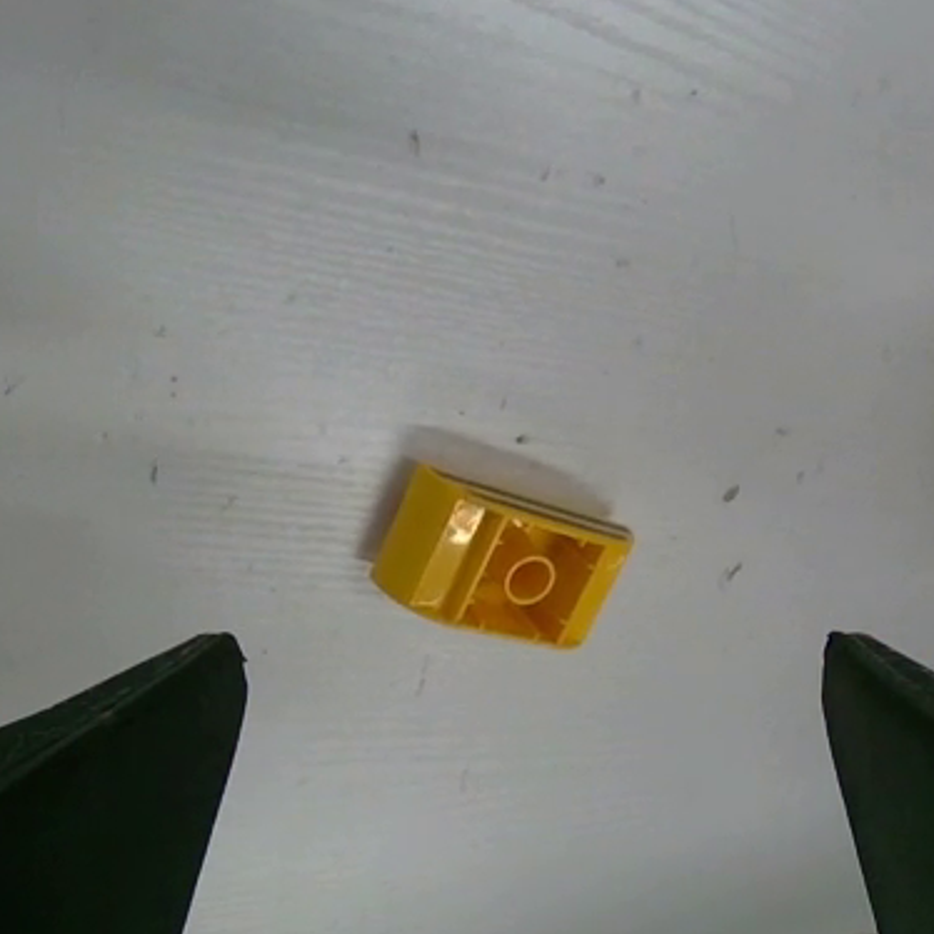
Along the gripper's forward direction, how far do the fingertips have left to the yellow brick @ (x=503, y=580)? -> 2.3 in
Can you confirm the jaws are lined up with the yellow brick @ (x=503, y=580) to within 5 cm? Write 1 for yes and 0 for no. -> 0
